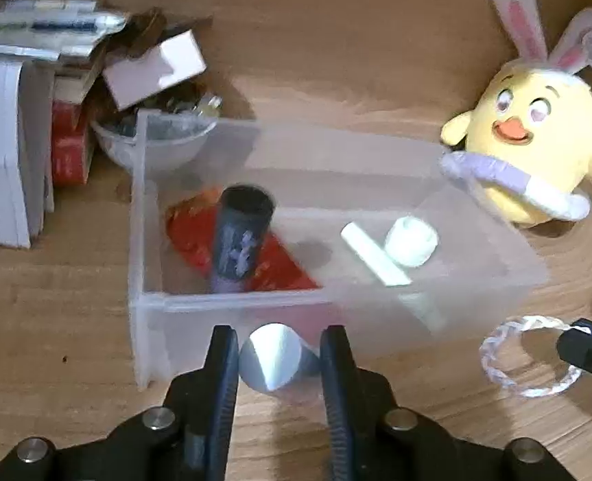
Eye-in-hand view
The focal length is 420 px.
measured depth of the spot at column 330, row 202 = 14.3 inches
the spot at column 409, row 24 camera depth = 15.0 inches
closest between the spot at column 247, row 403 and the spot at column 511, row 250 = the spot at column 247, row 403
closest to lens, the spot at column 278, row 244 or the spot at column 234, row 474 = the spot at column 234, row 474
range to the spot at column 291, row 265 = 11.3 inches
